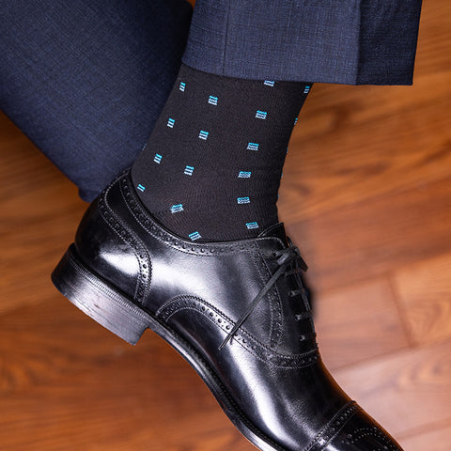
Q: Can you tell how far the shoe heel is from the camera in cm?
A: around 52.5 centimeters
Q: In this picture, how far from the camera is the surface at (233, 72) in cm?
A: around 45.9 centimeters
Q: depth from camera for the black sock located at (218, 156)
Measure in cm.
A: around 49.7 centimeters
